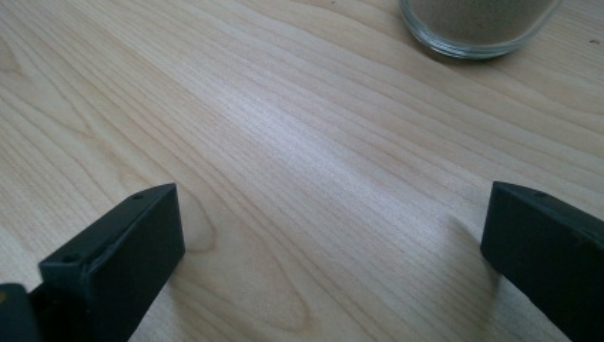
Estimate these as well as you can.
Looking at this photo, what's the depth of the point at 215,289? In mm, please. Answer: About 94 millimeters.
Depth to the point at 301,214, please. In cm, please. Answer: The depth is 10.5 centimeters.
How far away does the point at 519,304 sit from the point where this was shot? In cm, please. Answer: About 9.0 centimeters from the camera.
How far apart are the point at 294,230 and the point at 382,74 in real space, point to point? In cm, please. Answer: Around 7.7 centimeters.
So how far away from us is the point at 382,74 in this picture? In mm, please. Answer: I'd say 132 millimeters.
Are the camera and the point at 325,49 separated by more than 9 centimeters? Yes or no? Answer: yes
